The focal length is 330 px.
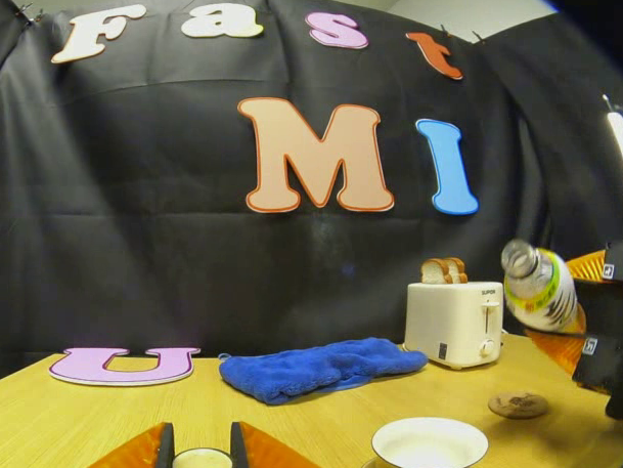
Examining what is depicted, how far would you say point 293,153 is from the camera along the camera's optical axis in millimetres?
783

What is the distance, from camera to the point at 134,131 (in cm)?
70.1

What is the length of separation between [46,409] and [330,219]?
2.338 feet

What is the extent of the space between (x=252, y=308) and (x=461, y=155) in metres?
0.84

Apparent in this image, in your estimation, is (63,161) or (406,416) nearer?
(406,416)

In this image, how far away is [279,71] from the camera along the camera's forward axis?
83.4 centimetres

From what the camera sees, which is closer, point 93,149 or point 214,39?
point 93,149

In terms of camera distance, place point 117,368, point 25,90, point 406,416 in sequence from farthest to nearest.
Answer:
point 25,90 > point 117,368 > point 406,416

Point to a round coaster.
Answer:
(518,405)

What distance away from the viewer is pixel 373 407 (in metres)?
0.37

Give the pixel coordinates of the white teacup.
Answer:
[429,447]

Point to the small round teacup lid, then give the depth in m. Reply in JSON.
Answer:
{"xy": [203, 466], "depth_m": 0.088}

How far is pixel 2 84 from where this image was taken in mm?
559

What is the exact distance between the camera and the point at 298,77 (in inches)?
33.25

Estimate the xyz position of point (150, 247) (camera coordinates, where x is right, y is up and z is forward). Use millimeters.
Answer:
(-360, -28, 673)

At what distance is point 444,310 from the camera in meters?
0.60

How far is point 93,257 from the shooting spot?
622 mm

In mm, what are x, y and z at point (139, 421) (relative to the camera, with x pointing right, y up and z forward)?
(-178, -238, 270)

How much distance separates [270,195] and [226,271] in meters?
0.23

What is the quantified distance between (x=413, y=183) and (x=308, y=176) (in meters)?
0.31
